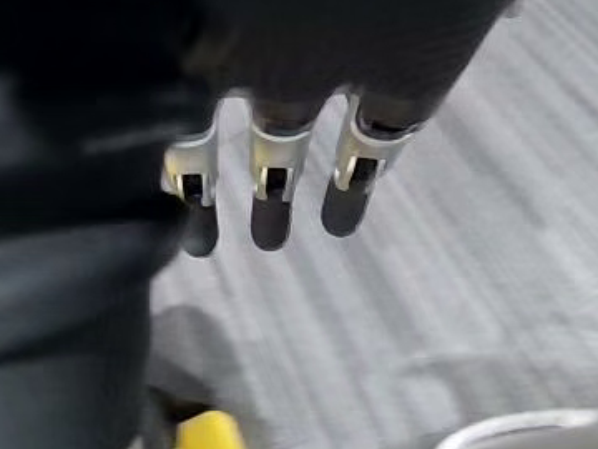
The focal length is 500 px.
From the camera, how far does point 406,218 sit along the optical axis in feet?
2.160

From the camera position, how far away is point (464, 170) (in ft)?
2.180

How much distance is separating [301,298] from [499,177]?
0.924ft

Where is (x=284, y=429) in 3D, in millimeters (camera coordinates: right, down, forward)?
(-17, 246, 583)

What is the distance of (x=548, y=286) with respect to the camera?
577 millimetres

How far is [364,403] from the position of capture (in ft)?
1.877

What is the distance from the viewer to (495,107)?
69.2 cm

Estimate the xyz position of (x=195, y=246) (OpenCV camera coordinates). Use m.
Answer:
(-0.032, 0.007, 0.152)

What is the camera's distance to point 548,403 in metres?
0.528

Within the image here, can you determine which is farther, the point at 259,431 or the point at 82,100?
the point at 259,431

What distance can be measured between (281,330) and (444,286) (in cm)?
20.4

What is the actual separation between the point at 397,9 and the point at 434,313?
1.838ft

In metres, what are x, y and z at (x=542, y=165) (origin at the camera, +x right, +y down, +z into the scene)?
(0.285, -0.067, 0.640)

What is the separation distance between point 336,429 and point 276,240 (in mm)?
458

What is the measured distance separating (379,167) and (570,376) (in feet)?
1.614

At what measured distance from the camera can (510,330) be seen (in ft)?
1.859

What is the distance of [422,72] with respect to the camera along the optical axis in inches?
3.40

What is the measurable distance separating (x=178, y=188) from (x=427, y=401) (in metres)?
0.497

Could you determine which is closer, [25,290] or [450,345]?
[25,290]

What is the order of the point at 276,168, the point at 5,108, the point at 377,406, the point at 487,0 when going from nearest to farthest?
the point at 5,108 → the point at 487,0 → the point at 276,168 → the point at 377,406

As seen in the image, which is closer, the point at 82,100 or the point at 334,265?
the point at 82,100

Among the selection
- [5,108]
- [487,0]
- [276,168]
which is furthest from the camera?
[276,168]

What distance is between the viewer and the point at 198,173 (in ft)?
0.462
